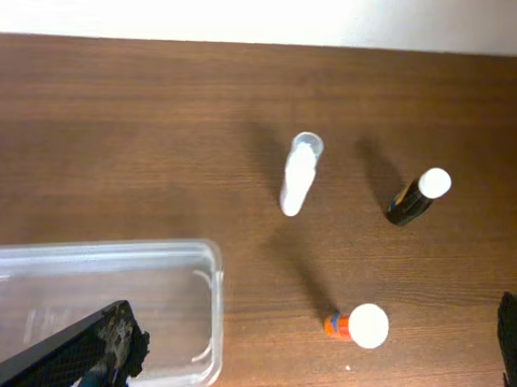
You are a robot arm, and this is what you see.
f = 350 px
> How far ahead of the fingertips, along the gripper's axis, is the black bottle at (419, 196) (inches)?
Approximately 11.5 in.
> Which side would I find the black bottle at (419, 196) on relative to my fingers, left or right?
Hmm, right.
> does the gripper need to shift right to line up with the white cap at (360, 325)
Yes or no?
yes
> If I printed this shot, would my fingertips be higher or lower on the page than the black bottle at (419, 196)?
The fingertips are lower in the shot.
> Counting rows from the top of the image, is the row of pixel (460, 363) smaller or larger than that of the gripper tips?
The row number is larger for pixel (460, 363).
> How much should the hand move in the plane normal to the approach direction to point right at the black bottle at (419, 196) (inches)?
Go 5.2 in to the right and 3.9 in down.
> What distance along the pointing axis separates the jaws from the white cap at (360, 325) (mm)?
150 mm.
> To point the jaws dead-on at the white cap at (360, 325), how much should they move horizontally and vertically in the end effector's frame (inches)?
To center the white cap at (360, 325) on the tool axis, the gripper moves 1.9 in to the right and 6.0 in down.
